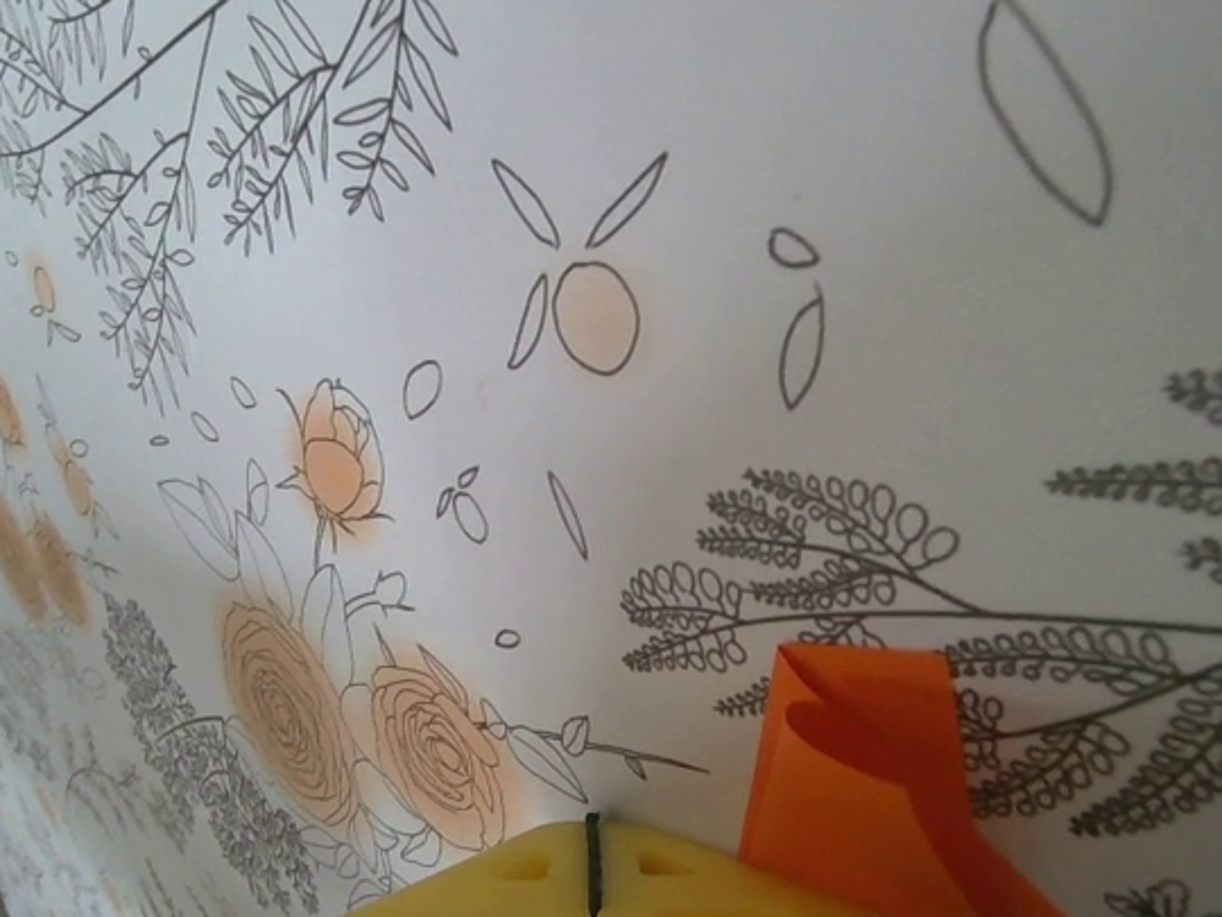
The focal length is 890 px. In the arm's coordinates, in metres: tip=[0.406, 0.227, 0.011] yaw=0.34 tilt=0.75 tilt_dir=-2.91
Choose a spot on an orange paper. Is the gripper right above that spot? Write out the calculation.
Orange paper: at (858, 816)
Going straight down, the gripper lands at: (605, 852)
Offset right in the picture ≈ 0.028 m
Offset up in the picture ≈ 0.021 m
Picture right, in the arm's axes = (cos(yaw), sin(yaw)) = (cos(0.34), sin(0.34)) = (0.943, 0.333)
Picture up, in the arm's axes = (-sin(yaw), cos(yaw)) = (-0.333, 0.943)
Move = offset right × picture right + offset up × picture up = 0.028 × (0.943, 0.333) + 0.021 × (-0.333, 0.943) = (0.019, 0.029) m
Goal = tip + move = (0.406, 0.227) + (0.019, 0.029) = (0.425, 0.256) m
Distance to move = √(0.019² + 0.029²) = 0.035 m
Lined up (within 0.02 m)? 0.035 ≥ 0.02, so no
